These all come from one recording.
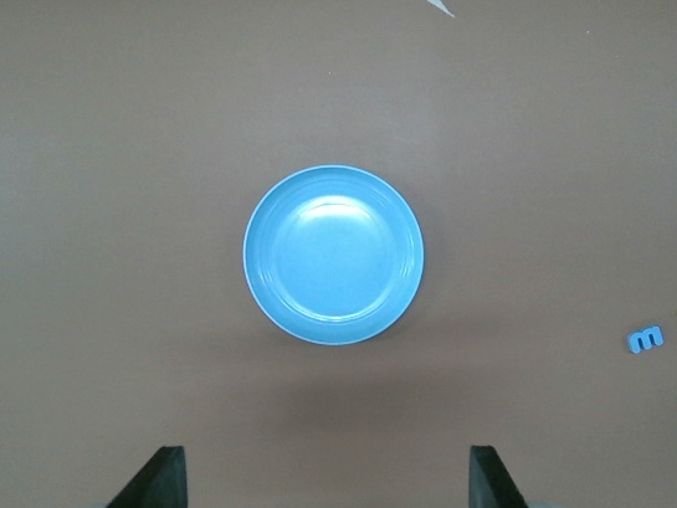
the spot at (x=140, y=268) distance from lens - 56.4 centimeters.
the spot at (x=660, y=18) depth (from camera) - 52.0 centimeters.
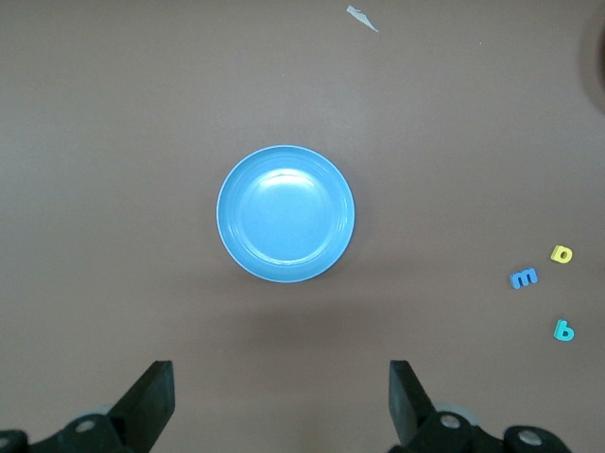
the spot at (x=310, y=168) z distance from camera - 53.5 centimeters.
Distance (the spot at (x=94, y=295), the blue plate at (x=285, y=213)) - 32.5 centimeters.
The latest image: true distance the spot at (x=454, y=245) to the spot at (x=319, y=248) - 20.5 centimeters.
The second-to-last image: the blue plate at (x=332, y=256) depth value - 54.8 centimeters.
